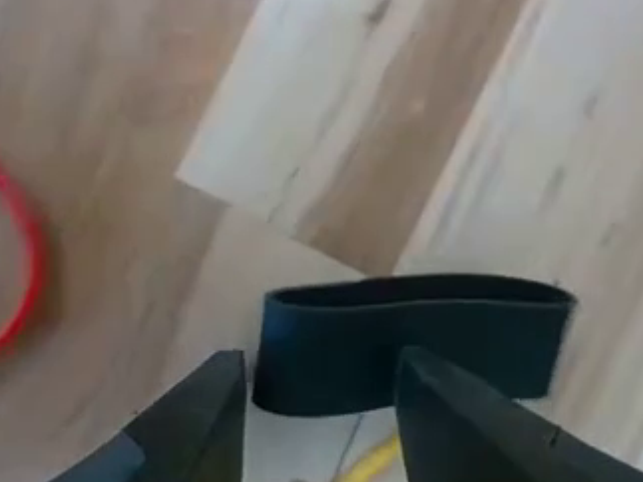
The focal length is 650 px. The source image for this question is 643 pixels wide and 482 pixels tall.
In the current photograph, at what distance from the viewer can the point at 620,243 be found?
0.462 ft

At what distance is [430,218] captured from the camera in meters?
0.122

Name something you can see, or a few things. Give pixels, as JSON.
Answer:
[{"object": "black rubber band", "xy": [419, 337]}]

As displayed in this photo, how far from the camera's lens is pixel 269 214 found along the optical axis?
0.109 metres

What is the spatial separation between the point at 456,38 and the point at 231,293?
2.37 inches

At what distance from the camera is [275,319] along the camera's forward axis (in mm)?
106

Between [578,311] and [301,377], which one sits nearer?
[301,377]

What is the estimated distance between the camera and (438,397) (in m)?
0.086

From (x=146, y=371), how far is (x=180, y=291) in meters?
0.015

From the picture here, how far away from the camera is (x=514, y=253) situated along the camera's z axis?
0.428 feet

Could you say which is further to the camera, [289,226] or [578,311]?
[578,311]

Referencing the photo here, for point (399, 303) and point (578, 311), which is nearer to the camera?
point (399, 303)

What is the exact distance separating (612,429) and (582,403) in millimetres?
12

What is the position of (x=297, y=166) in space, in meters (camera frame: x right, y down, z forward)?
(-0.004, -0.013, 0.110)

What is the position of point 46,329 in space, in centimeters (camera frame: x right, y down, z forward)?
(-4.3, 1.4, 9.8)

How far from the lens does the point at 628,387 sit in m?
0.149

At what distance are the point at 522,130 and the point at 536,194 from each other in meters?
0.013

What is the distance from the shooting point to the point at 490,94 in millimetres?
123
